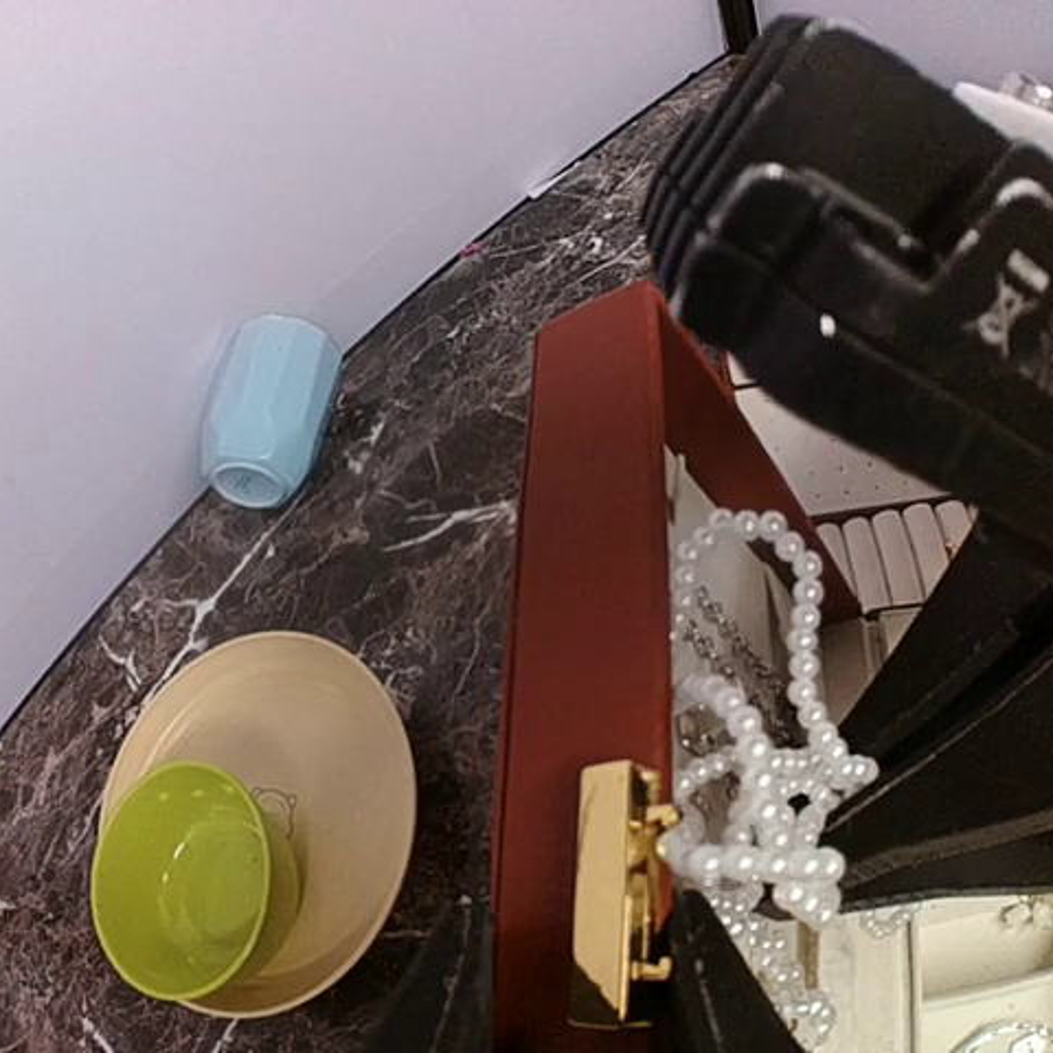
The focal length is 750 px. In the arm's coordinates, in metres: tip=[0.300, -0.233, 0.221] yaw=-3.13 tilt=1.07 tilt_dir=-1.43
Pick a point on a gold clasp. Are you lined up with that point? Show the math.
Gold clasp: pixel (624, 817)
Where the gripper would land, going straight down: (576, 928)
Offset right in the picture ≈ 0.010 m
Offset up in the picture ≈ 0.011 m
Picture right, in the arm's axes = (cos(yaw), sin(yaw)) = (cos(-3.13), sin(-3.13)) = (-1.000, -0.012)
Picture up, in the arm's axes = (-sin(yaw), cos(yaw)) = (0.012, -1.000)
Move = offset right · picture right + offset up · picture up = 0.010 · (-1.000, -0.012) + 0.011 · (0.012, -1.000) = (-0.010, -0.011) m
Target = tip + move = (0.300, -0.233) + (-0.010, -0.011) = (0.290, -0.244) m
Distance to move = √((-0.010)² + (-0.011)²) = 0.015 m
Lined up (within 0.02 m)? 0.015 < 0.02, so yes
